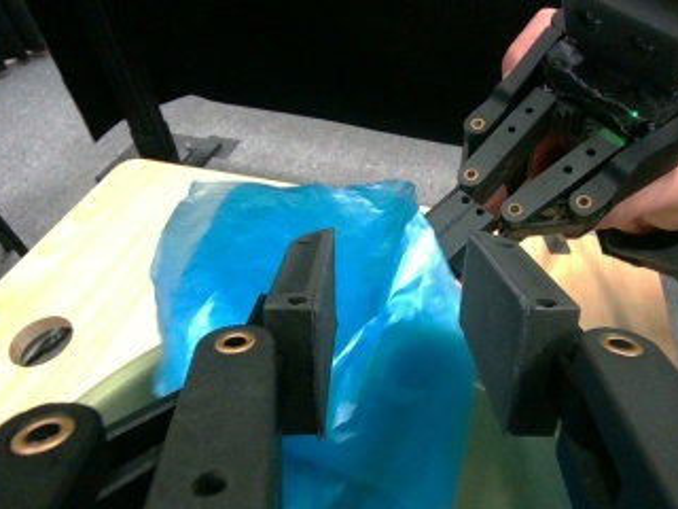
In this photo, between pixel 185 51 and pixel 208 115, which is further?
pixel 208 115

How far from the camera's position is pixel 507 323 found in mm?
80

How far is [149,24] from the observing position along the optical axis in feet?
4.269

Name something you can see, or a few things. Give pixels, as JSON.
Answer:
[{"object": "bag", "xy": [259, 232]}]

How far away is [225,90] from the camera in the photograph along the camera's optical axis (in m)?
1.480

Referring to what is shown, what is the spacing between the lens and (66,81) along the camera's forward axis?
4.083 ft

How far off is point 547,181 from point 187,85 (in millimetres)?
1550

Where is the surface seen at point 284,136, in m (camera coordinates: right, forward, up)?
(-0.185, 1.603, 0.407)

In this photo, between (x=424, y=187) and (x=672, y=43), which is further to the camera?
(x=424, y=187)

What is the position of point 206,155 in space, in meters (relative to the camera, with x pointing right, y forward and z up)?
(-0.435, 1.539, 0.326)

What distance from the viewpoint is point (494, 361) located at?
0.086m

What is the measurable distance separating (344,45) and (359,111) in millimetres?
198

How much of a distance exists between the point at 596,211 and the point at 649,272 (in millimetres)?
336

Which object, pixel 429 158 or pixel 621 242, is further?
pixel 429 158

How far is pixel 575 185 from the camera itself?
15.9 centimetres

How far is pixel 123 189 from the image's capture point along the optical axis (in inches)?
20.78

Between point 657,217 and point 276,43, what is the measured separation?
4.129 feet

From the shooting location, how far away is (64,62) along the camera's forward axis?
3.968 ft
